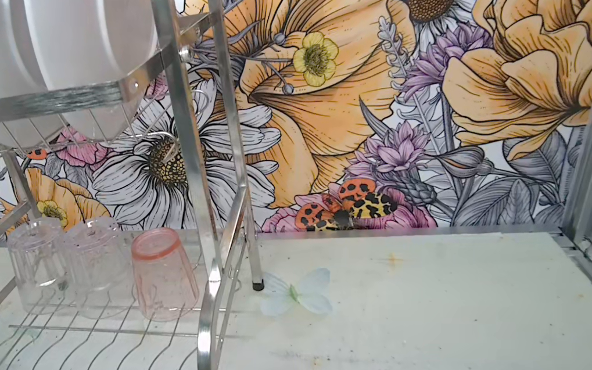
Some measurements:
[request] Locate the translucent pink cup and estimate the distance from the camera (mm).
[reply] (162, 275), 399 mm
